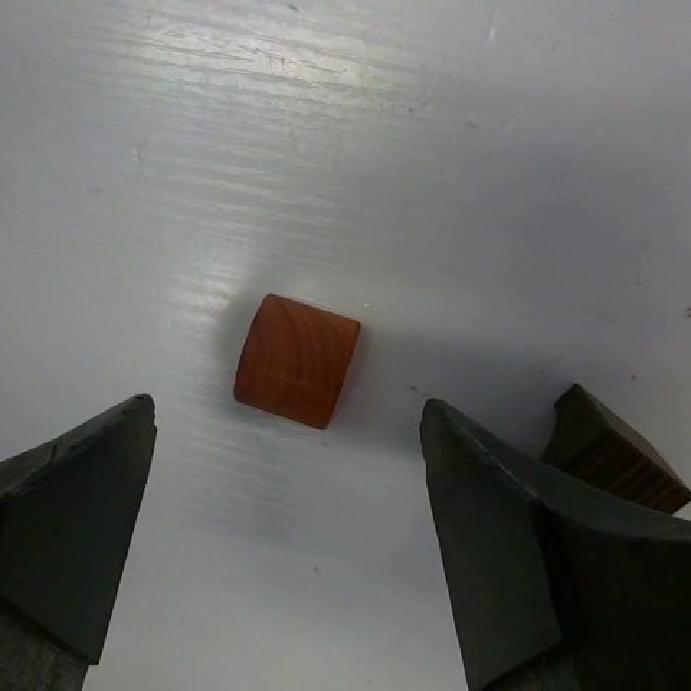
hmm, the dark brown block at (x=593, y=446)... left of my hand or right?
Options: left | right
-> right
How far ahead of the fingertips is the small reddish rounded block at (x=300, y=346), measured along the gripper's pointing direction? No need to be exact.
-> 2 centimeters
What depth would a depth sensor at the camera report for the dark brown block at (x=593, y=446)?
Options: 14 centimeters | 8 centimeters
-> 14 centimeters
